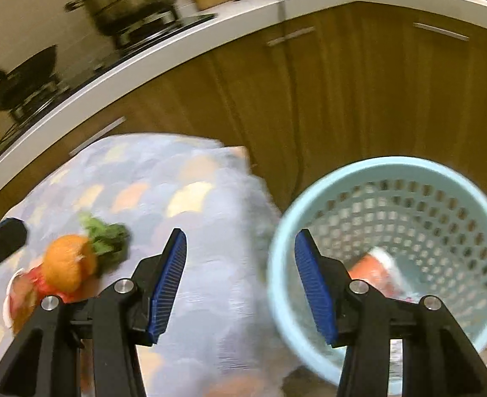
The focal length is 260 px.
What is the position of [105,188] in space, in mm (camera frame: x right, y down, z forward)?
(-205, -10, 349)

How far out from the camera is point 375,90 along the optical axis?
0.70m

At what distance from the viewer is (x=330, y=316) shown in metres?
0.07

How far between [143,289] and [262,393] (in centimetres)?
16.8

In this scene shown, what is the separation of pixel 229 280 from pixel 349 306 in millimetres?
147

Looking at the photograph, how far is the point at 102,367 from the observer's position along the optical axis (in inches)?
1.82

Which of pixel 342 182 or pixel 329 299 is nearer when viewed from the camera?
pixel 329 299

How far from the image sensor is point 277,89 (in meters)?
0.61

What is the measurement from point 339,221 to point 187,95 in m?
0.40

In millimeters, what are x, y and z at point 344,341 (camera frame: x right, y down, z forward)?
(31, 45, 68)

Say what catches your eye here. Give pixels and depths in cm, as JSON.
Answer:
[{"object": "light-blue basket", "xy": [392, 169], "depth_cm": 29.3}, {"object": "orange-red wrapper", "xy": [379, 271], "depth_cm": 36.5}]

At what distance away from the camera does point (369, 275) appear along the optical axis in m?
0.37

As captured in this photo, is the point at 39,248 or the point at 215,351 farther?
the point at 39,248

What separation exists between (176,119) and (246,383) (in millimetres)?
518

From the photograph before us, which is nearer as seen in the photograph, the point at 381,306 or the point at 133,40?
the point at 381,306

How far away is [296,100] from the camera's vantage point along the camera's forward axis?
0.66 metres

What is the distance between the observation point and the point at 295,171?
2.653ft

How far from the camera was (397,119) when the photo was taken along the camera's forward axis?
2.275 feet
